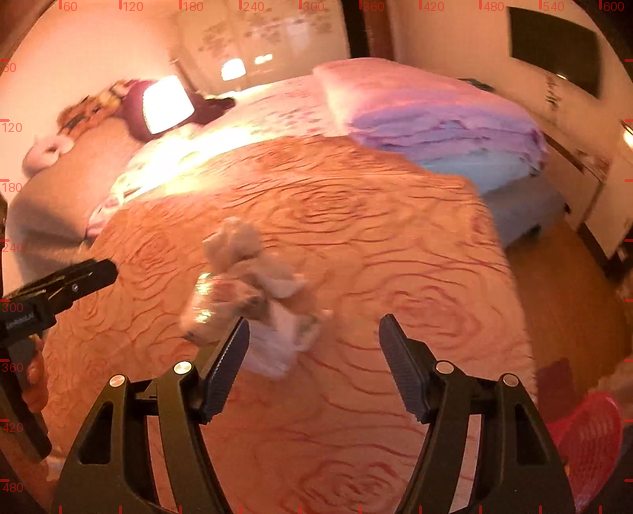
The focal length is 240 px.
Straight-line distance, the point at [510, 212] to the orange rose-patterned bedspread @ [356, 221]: 79 centimeters.
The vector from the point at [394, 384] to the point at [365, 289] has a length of 8 centimeters.
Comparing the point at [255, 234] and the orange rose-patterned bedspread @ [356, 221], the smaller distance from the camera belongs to the point at [255, 234].
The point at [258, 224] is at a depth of 26 centimeters.
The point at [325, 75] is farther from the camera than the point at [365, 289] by 97 centimeters.
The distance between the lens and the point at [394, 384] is 14 centimeters.
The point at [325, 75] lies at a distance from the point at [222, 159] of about 119 centimeters.
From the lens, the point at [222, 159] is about 43 centimeters away.
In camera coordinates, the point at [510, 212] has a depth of 65 centimeters.
